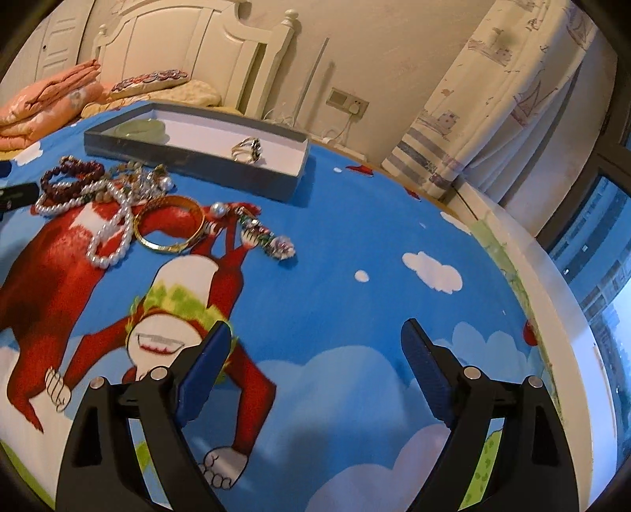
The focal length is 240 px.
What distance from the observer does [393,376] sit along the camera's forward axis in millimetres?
145

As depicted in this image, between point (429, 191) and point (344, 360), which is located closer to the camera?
point (344, 360)

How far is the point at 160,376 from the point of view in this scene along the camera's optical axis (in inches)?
2.40

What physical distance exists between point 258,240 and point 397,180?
352mm

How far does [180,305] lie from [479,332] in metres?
0.269

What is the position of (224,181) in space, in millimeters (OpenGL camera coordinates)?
(-93, 79, -222)

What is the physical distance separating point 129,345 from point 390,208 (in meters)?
0.332

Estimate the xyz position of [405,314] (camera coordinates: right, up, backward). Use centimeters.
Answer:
(7.3, -4.5, -19.0)

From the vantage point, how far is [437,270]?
0.848 ft

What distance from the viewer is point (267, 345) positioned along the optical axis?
133 mm

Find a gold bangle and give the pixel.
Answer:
(170, 225)

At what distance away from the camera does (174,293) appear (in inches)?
5.16

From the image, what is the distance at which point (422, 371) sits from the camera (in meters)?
0.085

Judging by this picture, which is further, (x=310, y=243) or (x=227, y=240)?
(x=310, y=243)

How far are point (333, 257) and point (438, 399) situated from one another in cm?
15.4

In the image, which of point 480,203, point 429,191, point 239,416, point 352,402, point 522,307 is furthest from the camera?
point 429,191

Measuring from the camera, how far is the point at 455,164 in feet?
1.599

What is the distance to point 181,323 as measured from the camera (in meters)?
0.120
